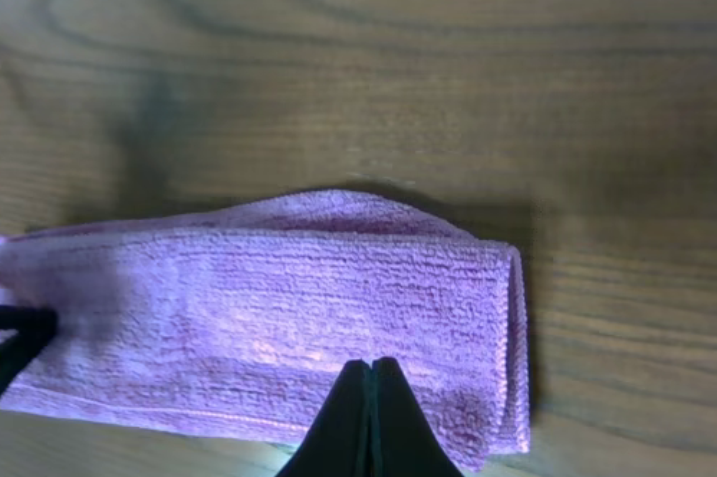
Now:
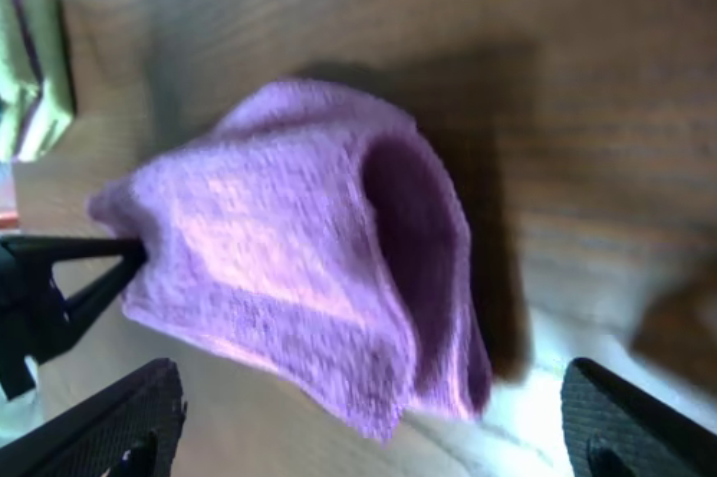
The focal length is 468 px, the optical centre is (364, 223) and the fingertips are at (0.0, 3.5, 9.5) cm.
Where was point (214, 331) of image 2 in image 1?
[215, 406]
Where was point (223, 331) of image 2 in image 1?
[232, 405]
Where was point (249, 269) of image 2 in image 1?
[299, 343]
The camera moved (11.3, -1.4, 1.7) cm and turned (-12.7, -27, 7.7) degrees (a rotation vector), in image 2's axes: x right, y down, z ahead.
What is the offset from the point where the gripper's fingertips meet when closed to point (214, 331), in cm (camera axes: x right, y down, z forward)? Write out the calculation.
In image 1: (215, 406)
Lens distortion: small
Without the rotation = (215, 406) rotated by (12.7, 27, -7.7) degrees = (460, 292)
Shift in x = 460 − 214 = 246 px
Pixels from centre = 460 − 364 = 96 px
Depth = (focal length × move right − pixels from centre × move ahead) / shift = (468 × 11.3 − 96 × 1.7) / 246 = (5288.4 − 163.2) / 246 = 5125.2 / 246 = 20.8 cm
Right of the camera = (x − centre x) × depth / focal length = (214 − 364) × 20.8 / 468 = -6.7 cm
Down from the camera = (y − centre y) × depth / focal length = (331 − 223) × 20.8 / 468 = 4.8 cm
Offset = (right, down, depth) − fingertips = (-6.7, 4.8, 20.8) − (0.0, 3.5, 9.5) = (-6.7, 1.3, 11.3) cm
Between the fingers? no
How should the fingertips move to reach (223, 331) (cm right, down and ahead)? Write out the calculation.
In image 1: (232, 405)
Lens distortion: small
Without the rotation = (232, 405) rotated by (12.7, 27, -7.7) degrees = (476, 291)
Shift in x = 476 − 223 = 253 px
Pixels from centre = 476 − 364 = 112 px
Depth = (focal length × move right − pixels from centre × move ahead) / shift = (468 × 11.3 − 112 × 1.7) / 253 = (5288.4 − 190.4) / 253 = 5098 / 253 = 20.2 cm
Right of the camera = (x − centre x) × depth / focal length = (223 − 364) × 20.2 / 468 = -6.1 cm
Down from the camera = (y − centre y) × depth / focal length = (331 − 223) × 20.2 / 468 = 4.7 cm
Offset = (right, down, depth) − fingertips = (-6.1, 4.7, 20.2) − (0.0, 3.5, 9.5) = (-6.1, 1.2, 10.7) cm
Between the fingers? no
